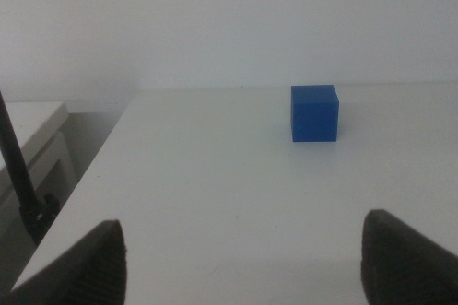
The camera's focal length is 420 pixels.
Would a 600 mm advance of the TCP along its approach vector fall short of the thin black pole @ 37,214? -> No
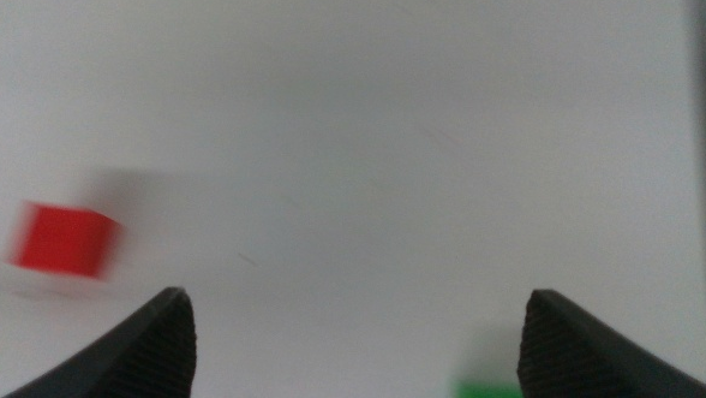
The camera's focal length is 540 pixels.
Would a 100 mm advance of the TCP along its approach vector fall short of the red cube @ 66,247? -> Yes
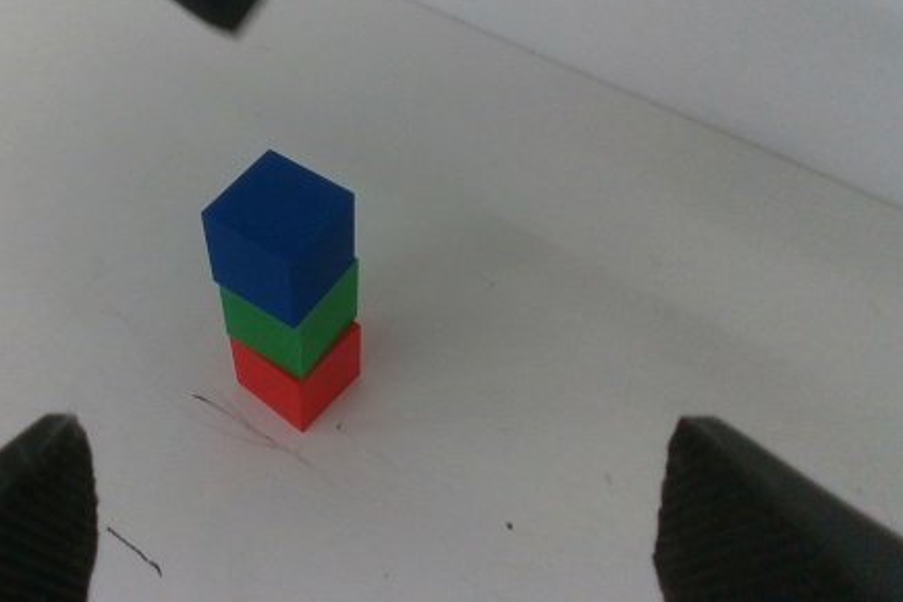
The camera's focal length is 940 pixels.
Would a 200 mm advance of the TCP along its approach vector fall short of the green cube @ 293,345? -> Yes
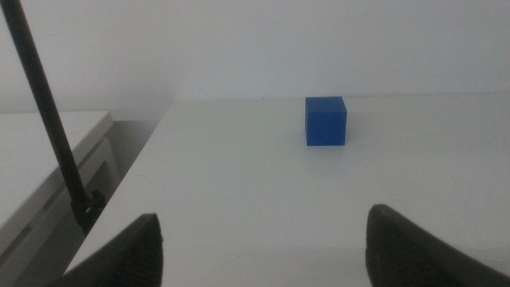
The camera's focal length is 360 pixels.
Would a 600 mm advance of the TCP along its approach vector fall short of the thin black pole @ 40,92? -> No
